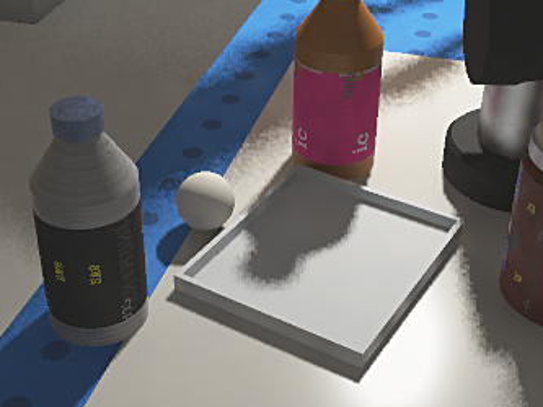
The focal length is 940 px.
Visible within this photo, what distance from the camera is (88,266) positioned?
1.825 ft

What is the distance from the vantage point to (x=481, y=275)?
0.655 m

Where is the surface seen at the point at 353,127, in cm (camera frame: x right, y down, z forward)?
(6.3, -5.8, 72.6)

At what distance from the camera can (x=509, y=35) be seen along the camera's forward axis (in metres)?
0.645

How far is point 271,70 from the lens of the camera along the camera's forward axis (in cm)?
91.4

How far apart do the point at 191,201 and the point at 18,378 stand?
0.174 metres

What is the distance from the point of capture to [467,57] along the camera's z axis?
71.4cm

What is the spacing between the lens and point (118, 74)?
9.145 ft

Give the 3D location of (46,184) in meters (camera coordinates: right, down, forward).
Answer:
(-0.128, -0.011, 0.537)

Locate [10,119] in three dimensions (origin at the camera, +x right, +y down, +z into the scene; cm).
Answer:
(-71.1, -22.9, 255.6)

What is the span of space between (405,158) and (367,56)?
11.8 centimetres

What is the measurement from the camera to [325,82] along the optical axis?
0.703 metres

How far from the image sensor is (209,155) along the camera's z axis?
784mm

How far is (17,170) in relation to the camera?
7.699ft
